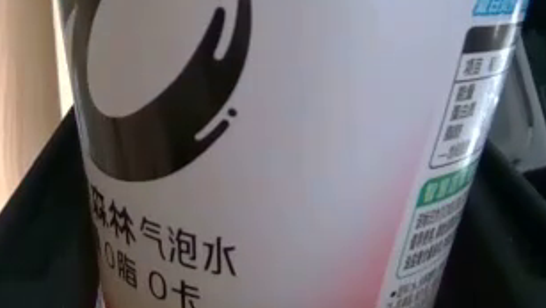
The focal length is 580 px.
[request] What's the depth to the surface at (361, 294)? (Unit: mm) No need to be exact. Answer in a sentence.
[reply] From where the picture was taken, the surface at (361, 294) is about 82 mm away.
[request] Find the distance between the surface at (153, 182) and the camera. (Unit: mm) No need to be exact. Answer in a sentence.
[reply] As far as I can tell, the surface at (153, 182) is 75 mm from the camera.
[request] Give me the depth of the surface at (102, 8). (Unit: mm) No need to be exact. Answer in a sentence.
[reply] In this image, the depth of the surface at (102, 8) is roughly 69 mm.
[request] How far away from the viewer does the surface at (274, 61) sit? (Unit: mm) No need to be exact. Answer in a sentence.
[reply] The scene depth at the surface at (274, 61) is 65 mm.
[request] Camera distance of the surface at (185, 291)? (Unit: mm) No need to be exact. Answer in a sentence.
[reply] From where the picture was taken, the surface at (185, 291) is about 81 mm away.
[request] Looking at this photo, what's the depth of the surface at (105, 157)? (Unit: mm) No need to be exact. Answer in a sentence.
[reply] The surface at (105, 157) appears at a camera distance of 78 mm.
